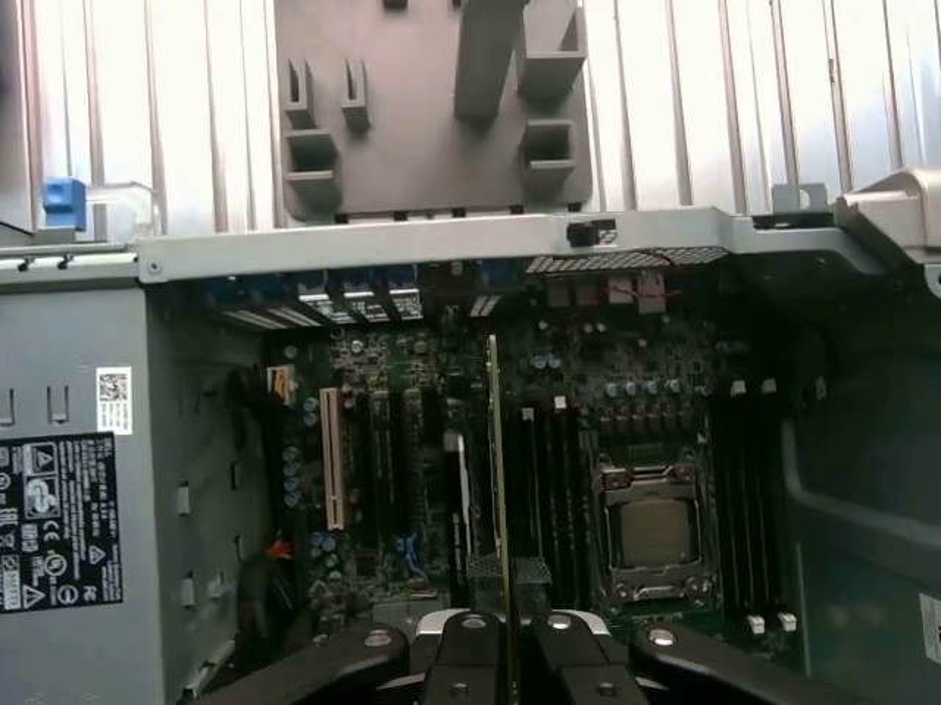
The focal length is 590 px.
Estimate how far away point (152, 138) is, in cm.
38.5
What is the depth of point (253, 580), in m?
0.298
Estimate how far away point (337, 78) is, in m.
0.388
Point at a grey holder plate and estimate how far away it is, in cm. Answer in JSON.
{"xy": [374, 140], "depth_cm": 38.8}
